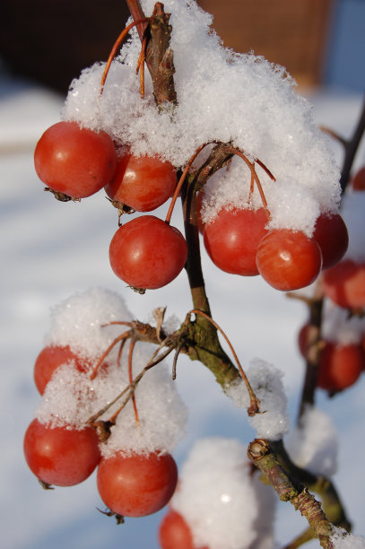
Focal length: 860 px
What's the grasp width for the round red fruit at (74, 159) (cm)? Digits only. Answer: 1.9
How far apart are the cluster of red berry at (85, 444) and the berry stem at (251, 393) in real space, point to point (cm)? Digits only. Answer: 4.7
real length of the cluster of red berry at (85, 444) (cm)? Digits only. Answer: 4.9
